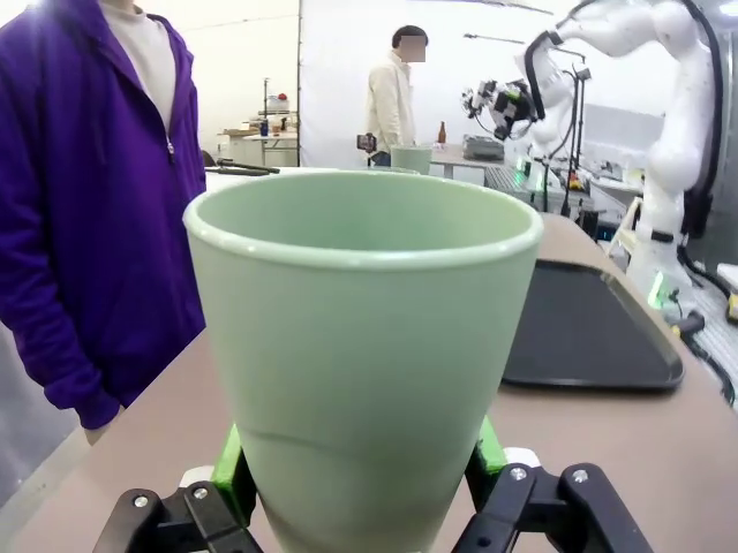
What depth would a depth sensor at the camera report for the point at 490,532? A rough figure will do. 8 cm.
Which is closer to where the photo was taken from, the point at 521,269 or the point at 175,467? The point at 521,269.
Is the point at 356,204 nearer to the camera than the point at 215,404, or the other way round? The point at 356,204.
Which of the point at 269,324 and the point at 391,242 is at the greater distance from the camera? The point at 391,242.
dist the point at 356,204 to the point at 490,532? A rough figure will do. 10 cm.
